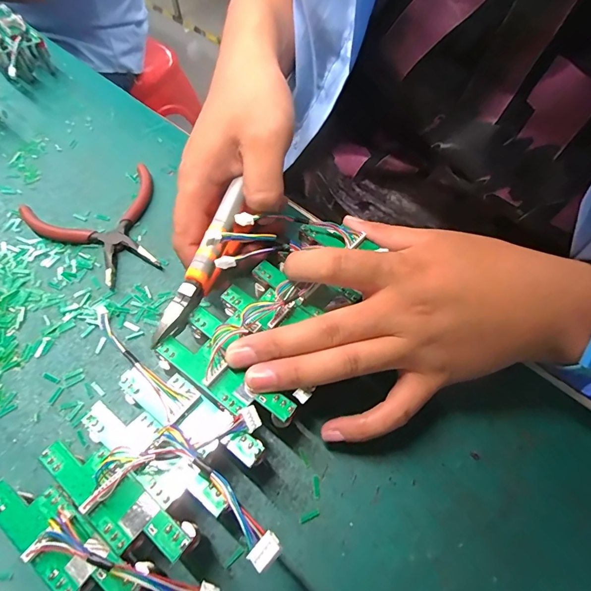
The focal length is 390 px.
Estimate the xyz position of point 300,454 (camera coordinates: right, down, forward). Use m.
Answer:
(0.003, 0.094, 0.232)

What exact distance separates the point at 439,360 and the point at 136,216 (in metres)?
0.26

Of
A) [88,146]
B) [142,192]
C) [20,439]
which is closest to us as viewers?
[20,439]

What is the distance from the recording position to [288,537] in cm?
20.8

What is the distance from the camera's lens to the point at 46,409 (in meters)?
0.24

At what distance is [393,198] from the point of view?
0.29 m

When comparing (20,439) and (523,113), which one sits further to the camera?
(20,439)

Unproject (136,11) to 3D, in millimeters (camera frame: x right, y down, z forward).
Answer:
(-310, -555, 765)

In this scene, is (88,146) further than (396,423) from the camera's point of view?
Yes

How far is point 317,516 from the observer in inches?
8.38

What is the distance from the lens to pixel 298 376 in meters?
0.20

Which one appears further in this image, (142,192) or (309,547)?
(142,192)

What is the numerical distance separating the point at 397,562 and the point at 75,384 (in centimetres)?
21.6

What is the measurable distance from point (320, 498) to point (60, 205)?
12.01 inches

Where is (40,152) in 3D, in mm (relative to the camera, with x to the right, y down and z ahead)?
(-240, -135, 369)

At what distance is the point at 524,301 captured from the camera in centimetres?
20.6

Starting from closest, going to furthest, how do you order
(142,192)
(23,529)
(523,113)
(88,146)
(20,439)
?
1. (23,529)
2. (523,113)
3. (20,439)
4. (142,192)
5. (88,146)

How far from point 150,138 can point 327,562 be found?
0.38 m

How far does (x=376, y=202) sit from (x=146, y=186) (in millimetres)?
195

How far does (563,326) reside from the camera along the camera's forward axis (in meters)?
0.20

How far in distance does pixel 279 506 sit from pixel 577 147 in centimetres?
24.3

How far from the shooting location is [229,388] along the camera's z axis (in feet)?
0.69

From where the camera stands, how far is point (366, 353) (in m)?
0.20
